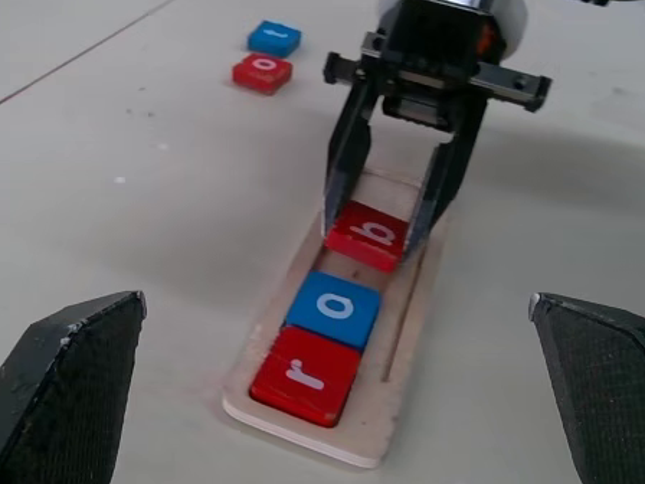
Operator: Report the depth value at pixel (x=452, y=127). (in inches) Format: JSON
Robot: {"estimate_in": 10.4}
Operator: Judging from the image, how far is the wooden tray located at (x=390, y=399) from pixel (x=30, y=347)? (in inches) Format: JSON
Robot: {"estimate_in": 5.9}
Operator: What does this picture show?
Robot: A black robotic gripper is holding a red letter tile over a narrow wooden tray on a pale surface, with other letter tiles nearby.
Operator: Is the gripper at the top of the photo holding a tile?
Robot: Yes, it is.
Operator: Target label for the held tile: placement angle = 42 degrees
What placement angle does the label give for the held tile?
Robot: The label gives a placement angle of 42 degrees.
